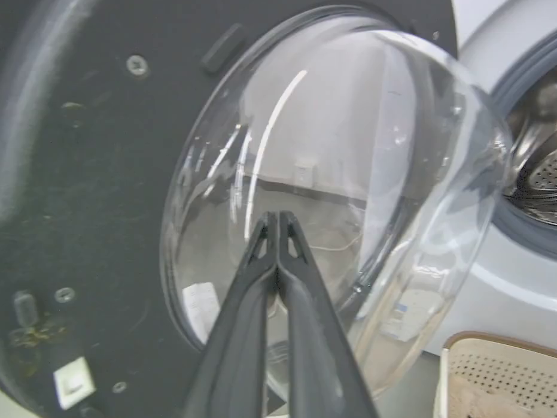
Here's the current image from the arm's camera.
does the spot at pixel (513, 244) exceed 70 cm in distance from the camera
no
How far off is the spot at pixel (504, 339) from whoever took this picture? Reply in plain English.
About 48.2 cm from the camera.
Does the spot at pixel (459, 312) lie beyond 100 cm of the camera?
no
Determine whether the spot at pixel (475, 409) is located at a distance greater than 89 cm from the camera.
no
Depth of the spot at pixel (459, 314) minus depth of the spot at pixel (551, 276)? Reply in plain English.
The spot at pixel (459, 314) sits 10.3 cm further back.
